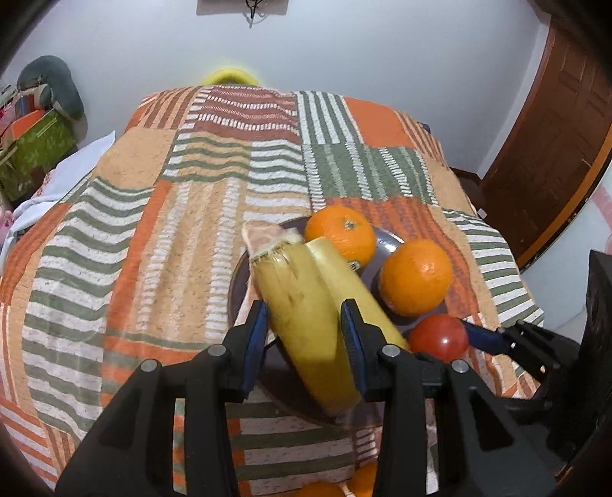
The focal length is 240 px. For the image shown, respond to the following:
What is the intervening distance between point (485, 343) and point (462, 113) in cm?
176.2

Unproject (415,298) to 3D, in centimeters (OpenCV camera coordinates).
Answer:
(8.0, 3.9, 15.9)

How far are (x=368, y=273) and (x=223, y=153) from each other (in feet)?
0.783

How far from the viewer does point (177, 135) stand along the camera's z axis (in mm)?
281

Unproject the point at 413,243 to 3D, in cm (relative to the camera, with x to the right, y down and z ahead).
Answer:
(8.4, -0.2, 17.3)

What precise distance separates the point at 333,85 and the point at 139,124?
1074mm

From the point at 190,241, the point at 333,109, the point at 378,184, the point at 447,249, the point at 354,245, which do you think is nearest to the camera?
the point at 354,245

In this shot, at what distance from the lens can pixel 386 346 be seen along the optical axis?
76 millimetres

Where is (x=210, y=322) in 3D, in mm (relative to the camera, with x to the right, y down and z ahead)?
(-70, 55, 154)

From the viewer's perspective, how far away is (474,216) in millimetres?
355

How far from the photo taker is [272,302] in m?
0.117

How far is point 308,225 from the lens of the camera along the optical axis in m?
0.194

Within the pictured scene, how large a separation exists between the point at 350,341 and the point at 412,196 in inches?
10.77

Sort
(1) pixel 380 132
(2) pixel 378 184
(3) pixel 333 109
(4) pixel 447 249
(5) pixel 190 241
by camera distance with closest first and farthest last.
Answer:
(5) pixel 190 241 < (4) pixel 447 249 < (2) pixel 378 184 < (1) pixel 380 132 < (3) pixel 333 109

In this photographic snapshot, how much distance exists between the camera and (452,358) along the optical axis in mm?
131

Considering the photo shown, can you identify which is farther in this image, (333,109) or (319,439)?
(333,109)

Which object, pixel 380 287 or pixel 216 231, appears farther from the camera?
pixel 216 231

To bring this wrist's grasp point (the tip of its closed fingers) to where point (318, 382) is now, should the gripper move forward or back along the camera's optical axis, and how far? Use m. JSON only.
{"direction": "back", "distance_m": 0.019}

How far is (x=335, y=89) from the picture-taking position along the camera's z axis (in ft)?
3.396

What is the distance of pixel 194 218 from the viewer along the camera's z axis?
22.0cm

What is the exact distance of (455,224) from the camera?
0.300 metres

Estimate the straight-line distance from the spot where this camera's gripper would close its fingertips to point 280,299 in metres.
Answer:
0.022

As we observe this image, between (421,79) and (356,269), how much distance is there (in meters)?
1.435

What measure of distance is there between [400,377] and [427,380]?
1.1cm

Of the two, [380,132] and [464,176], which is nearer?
[380,132]

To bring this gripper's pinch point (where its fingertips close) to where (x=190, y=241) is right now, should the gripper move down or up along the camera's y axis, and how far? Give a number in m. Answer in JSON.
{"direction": "up", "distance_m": 0.040}

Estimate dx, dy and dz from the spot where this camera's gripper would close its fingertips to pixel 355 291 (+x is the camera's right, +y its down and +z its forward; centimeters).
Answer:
(3.1, -0.6, 1.7)
